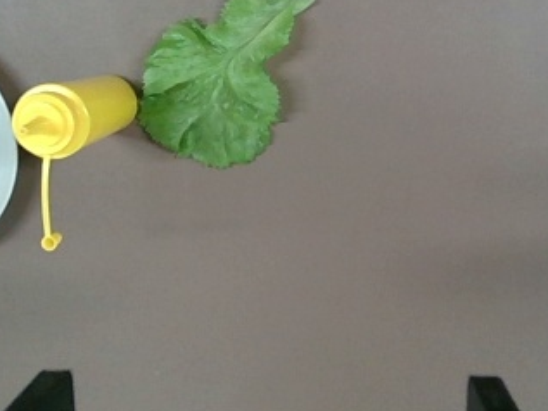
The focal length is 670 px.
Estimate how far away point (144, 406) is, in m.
0.598
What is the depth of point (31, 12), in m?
0.540
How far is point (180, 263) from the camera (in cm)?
57.6
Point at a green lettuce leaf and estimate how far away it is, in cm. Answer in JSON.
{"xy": [210, 106], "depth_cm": 54.0}
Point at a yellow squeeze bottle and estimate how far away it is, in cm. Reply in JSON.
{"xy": [61, 118], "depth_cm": 40.4}
